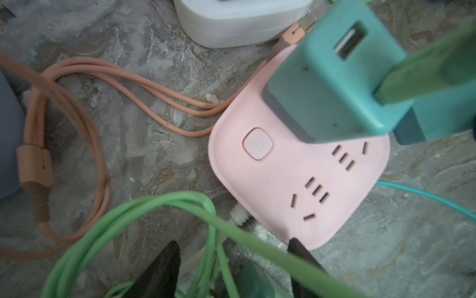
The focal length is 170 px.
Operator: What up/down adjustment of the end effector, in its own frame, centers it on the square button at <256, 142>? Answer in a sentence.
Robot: For the arm to point straight at the square button at <256, 142>, its up/down shift in the end effector's frame is 4.9 cm up.
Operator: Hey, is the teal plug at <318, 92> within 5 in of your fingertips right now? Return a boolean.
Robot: True
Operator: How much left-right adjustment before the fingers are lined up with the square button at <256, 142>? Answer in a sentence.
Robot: For the fingers to line up with the square button at <256, 142>, the hand should shift 1.4 cm to the right.
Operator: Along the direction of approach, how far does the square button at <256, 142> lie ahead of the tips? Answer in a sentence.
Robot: The forward distance from the fingertips along the tool axis to the square button at <256, 142> is 2.7 cm.
